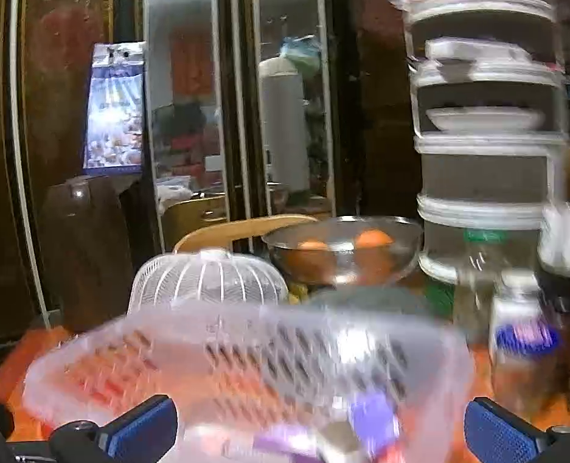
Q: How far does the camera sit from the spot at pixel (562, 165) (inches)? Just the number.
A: 22.1
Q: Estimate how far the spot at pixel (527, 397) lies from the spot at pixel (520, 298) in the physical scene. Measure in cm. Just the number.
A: 11.8
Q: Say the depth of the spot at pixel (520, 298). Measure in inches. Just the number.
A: 17.5
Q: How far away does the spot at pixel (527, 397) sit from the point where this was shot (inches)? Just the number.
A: 14.5
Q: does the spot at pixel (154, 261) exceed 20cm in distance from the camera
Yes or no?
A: yes
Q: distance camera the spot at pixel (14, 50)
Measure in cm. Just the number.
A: 103.5
